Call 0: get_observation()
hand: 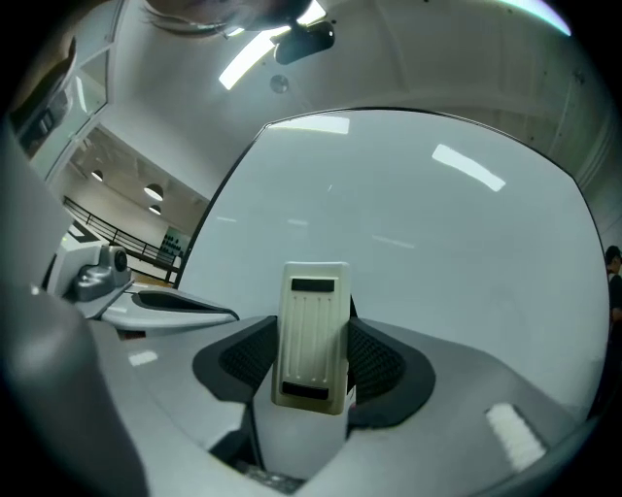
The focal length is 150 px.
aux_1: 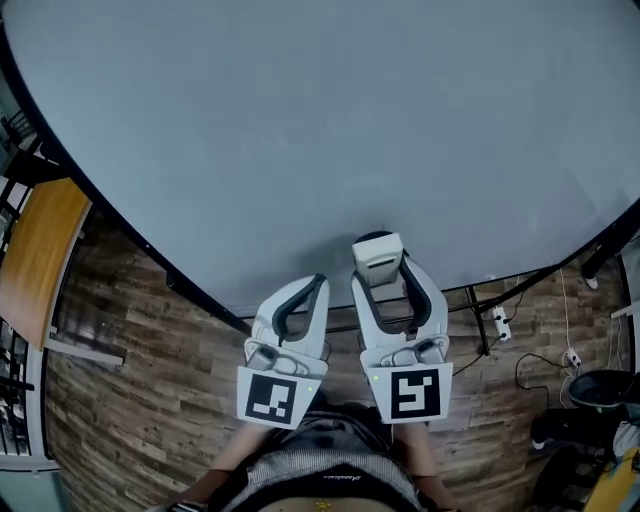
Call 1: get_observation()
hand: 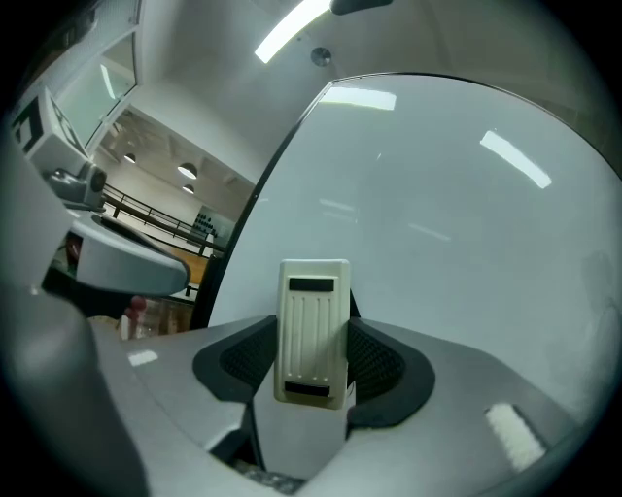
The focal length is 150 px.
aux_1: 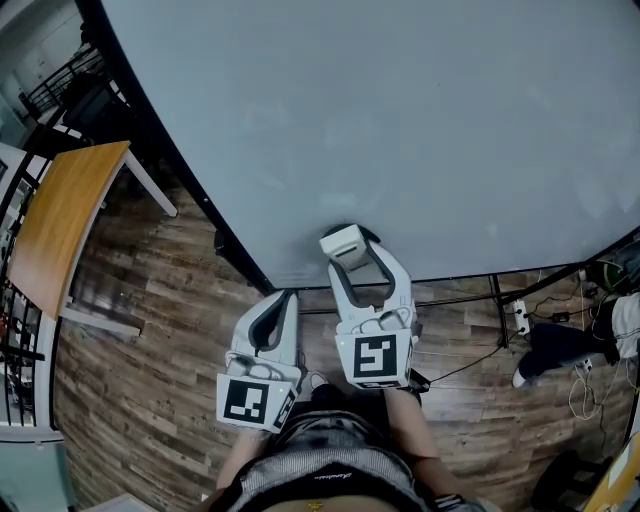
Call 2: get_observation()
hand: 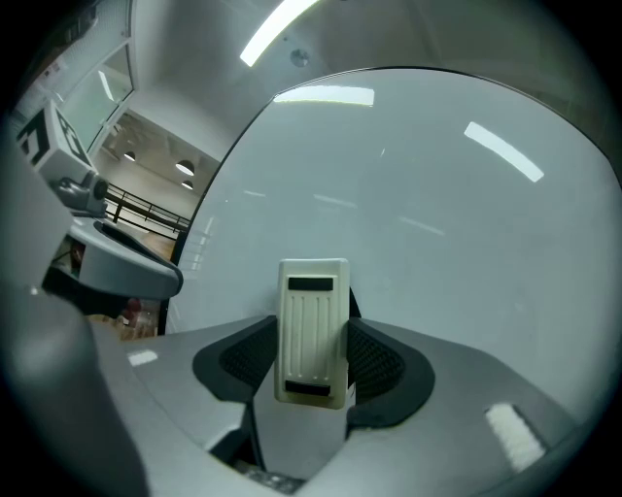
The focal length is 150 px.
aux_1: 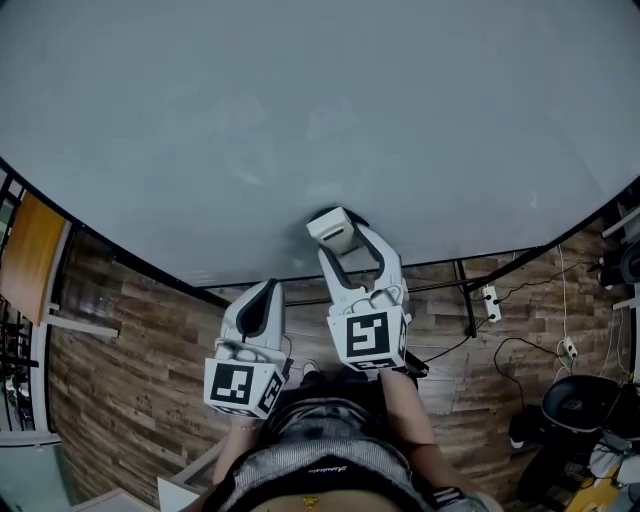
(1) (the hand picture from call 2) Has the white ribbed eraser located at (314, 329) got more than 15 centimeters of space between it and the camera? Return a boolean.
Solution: false
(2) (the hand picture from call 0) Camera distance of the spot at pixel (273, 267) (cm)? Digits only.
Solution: 20.1
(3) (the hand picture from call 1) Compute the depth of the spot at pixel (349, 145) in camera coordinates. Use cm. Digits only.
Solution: 20.2
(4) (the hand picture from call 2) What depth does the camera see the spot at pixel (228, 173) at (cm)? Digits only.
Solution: 31.2
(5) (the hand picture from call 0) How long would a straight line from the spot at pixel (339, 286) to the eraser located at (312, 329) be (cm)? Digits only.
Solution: 3.5
